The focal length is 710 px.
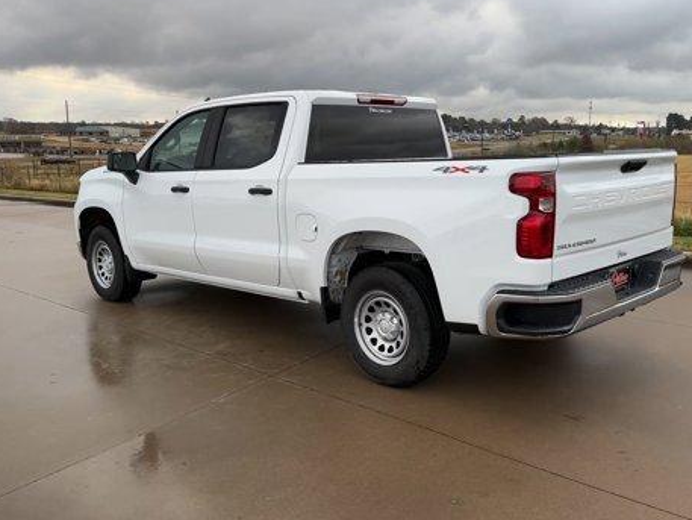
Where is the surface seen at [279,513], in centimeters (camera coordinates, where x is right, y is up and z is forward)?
(-30, -114, 321)

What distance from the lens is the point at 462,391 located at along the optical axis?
4611 millimetres

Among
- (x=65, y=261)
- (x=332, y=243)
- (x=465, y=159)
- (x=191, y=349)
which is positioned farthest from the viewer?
(x=65, y=261)

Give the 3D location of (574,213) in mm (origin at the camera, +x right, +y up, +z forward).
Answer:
(1286, 264, 3937)

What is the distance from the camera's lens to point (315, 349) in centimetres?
562

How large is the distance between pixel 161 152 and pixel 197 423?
119 inches

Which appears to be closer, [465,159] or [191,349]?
[465,159]

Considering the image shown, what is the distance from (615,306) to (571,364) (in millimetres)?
1008

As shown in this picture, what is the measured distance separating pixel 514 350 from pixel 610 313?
1370 millimetres

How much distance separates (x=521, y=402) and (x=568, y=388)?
1.37 ft

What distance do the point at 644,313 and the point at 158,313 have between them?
455 cm

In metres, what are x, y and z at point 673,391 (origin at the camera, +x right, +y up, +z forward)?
(2.10, -0.85, 4.47)

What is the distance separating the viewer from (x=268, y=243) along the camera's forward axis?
5317mm

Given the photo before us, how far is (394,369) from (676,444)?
5.69ft

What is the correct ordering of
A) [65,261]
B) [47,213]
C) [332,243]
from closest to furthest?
[332,243] < [65,261] < [47,213]

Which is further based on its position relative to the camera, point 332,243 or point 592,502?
point 332,243

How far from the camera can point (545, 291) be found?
3875mm

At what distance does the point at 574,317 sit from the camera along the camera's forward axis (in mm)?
3907

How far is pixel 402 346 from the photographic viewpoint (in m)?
4.63

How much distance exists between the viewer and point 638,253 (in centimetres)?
463

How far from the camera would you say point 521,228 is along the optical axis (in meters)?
3.79

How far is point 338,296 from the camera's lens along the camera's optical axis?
511cm

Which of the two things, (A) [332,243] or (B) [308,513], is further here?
(A) [332,243]
